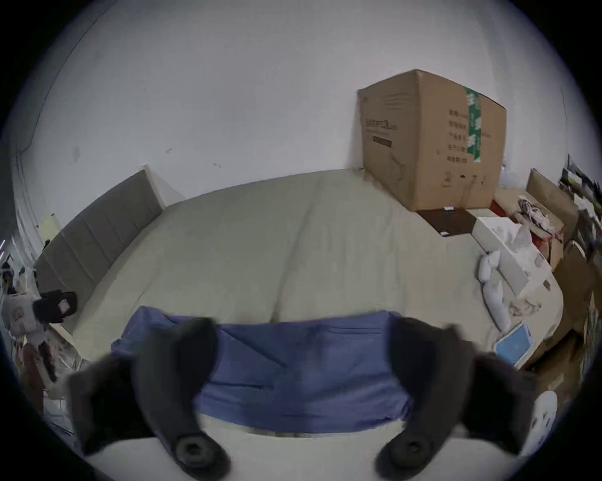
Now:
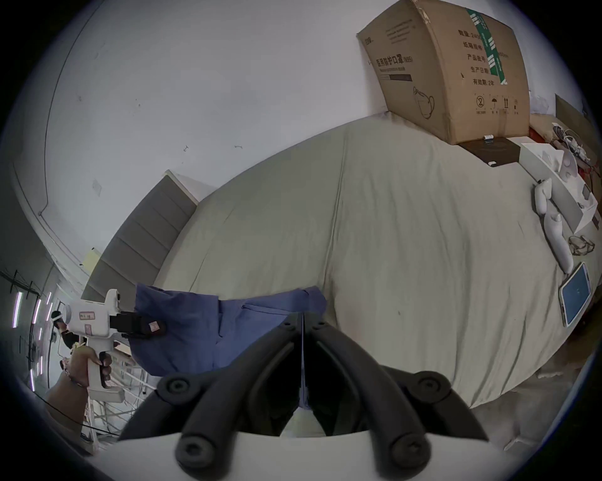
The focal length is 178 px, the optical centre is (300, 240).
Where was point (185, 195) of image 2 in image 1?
[154, 196]
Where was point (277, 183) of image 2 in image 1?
[245, 213]
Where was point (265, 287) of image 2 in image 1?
[215, 311]
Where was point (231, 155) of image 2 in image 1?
[209, 171]
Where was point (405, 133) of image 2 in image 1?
[372, 193]
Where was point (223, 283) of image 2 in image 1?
[175, 298]
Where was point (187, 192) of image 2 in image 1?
[157, 194]
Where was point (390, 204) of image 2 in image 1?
[341, 258]
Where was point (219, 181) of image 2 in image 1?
[190, 192]
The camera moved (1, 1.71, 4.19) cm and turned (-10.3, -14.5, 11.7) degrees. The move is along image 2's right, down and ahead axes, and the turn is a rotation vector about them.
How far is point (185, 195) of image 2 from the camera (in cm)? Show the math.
Same point in image 1: (154, 196)
Lens distortion: too large to triangulate
Depth by eye ~ 116.7 cm
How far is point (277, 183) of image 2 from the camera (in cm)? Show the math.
Same point in image 1: (245, 213)
Lens distortion: small
Without the rotation = (245, 213) rotated by (10.3, 14.5, -11.7) degrees = (283, 189)
Shift in x = 283 - 277 = 6 px, too small to triangulate
Depth by eye ~ 68.4 cm
